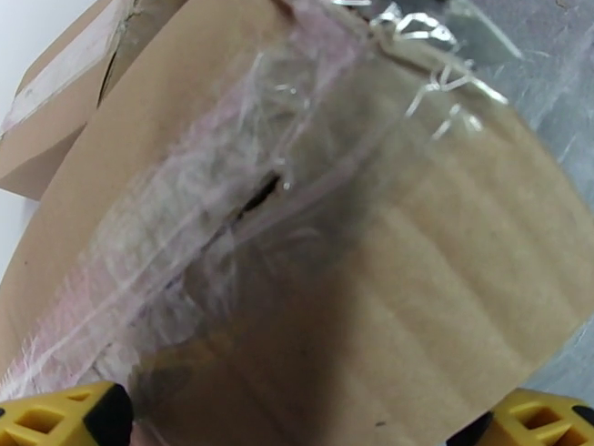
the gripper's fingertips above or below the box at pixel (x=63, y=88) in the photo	below
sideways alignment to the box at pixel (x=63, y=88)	134 millimetres left
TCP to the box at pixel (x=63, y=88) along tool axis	140 millimetres
